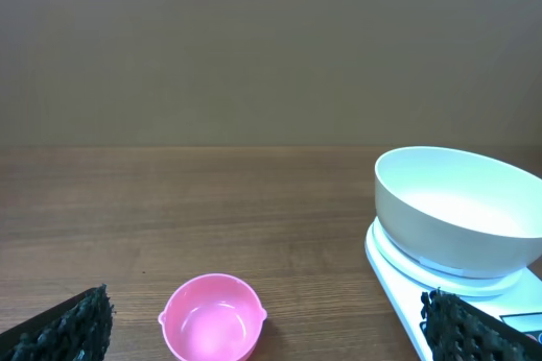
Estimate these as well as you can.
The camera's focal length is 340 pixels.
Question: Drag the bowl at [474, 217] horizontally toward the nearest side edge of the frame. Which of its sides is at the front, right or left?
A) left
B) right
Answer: B

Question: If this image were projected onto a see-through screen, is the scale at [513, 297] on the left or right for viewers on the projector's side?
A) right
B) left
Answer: A

